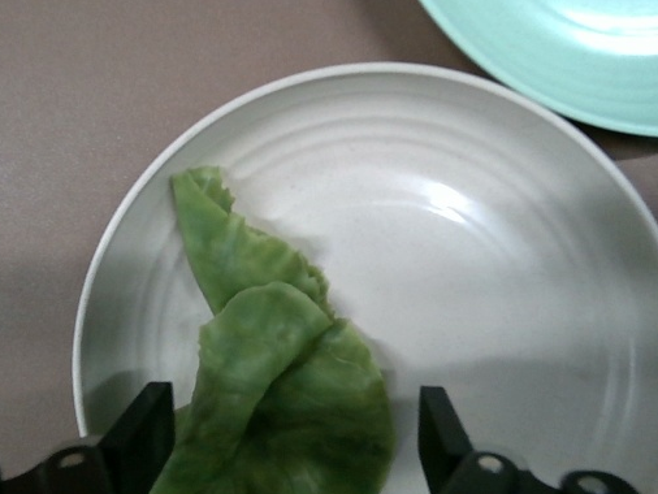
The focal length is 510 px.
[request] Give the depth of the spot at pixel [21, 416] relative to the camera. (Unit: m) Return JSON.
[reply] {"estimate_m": 0.195}
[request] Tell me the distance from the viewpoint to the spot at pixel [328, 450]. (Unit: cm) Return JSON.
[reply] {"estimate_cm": 17.9}
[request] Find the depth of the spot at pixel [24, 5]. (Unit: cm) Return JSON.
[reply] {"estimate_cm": 18.0}
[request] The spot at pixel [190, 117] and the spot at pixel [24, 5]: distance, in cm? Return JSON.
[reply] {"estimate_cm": 7.4}
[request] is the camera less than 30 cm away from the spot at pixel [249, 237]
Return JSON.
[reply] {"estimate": true}
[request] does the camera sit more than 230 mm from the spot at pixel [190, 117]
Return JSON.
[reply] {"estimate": false}
